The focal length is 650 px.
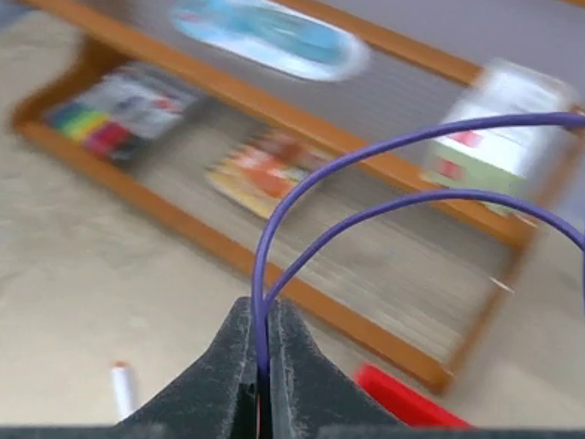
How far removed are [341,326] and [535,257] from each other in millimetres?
205

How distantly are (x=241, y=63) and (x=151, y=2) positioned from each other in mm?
117

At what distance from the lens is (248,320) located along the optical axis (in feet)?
0.412

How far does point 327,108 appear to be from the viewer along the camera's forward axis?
1.571 ft

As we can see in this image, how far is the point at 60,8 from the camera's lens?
54.9 cm

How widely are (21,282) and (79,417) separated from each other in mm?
142

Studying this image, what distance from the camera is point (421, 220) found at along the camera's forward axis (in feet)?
2.015

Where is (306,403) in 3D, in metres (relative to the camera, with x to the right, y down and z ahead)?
(0.002, 0.024, 0.084)

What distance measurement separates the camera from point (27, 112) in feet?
2.117

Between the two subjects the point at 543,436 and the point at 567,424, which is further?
the point at 567,424

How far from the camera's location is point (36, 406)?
481mm

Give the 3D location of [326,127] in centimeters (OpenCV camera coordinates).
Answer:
(2.3, -6.4, 45.9)

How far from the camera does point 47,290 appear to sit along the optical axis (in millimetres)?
549

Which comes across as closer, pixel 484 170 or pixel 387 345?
pixel 484 170

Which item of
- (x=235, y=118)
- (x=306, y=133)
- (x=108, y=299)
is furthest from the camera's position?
(x=235, y=118)

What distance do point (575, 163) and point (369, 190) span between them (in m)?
0.240

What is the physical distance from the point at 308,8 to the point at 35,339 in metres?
0.354

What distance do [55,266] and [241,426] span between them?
1.729 ft

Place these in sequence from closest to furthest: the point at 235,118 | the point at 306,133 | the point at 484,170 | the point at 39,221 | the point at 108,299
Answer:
the point at 484,170
the point at 306,133
the point at 108,299
the point at 39,221
the point at 235,118

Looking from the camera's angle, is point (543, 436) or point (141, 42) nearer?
point (543, 436)

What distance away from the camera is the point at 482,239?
602 mm

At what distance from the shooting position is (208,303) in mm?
547

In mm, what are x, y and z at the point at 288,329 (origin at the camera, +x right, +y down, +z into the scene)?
(-1, 20, 120)
